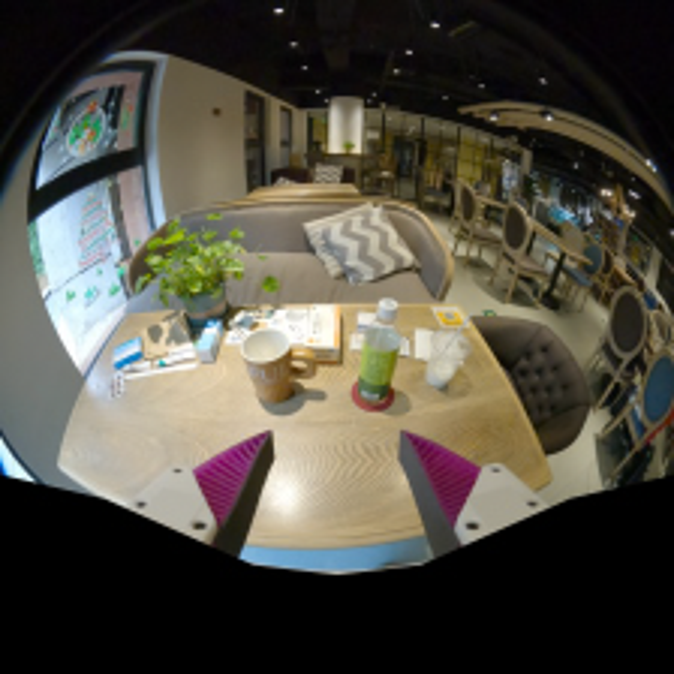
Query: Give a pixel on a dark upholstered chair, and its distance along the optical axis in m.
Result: (543,374), 0.76 metres
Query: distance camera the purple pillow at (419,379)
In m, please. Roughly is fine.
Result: purple pillow not visible
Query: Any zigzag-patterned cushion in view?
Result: yes
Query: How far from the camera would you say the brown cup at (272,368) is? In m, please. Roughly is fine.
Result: 0.43
